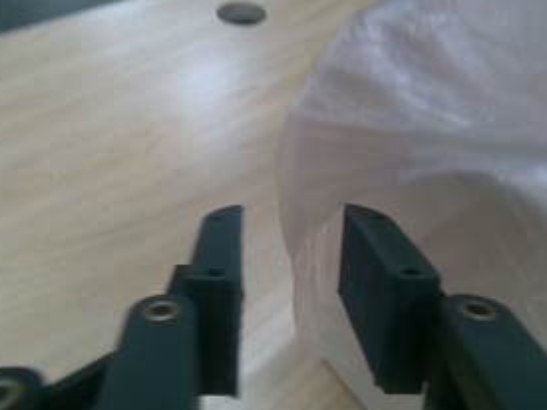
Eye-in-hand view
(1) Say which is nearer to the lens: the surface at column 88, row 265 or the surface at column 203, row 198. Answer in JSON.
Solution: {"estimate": "surface at column 88, row 265"}
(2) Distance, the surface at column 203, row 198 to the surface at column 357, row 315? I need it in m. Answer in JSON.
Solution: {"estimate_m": 0.191}
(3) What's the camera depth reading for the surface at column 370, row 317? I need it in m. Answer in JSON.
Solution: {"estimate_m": 0.086}
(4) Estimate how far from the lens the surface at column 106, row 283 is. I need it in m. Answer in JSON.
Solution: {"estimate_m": 0.227}
